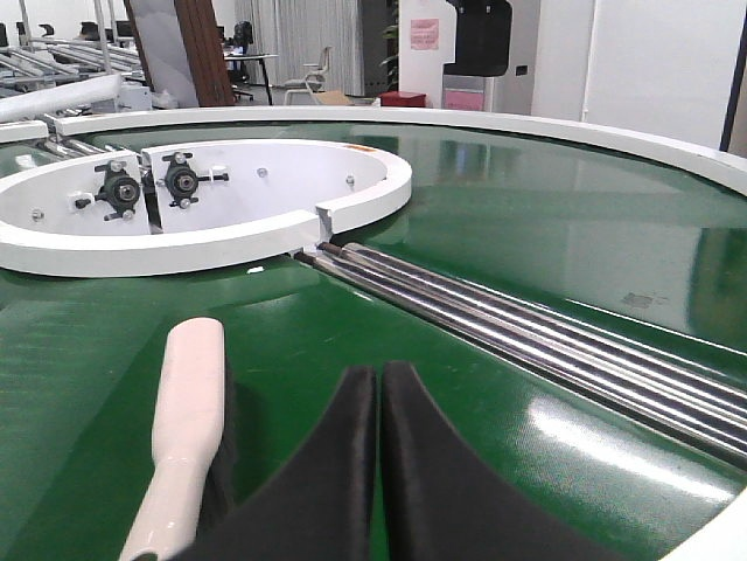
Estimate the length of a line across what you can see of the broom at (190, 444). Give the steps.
Actual size ≈ 3.3 cm
Edge pixels: (151, 436), (218, 450)
Apparent size = √((218 - 151)² + (450 - 436)²) = 68 px
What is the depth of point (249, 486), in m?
0.343
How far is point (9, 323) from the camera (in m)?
0.529
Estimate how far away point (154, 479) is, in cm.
25.5
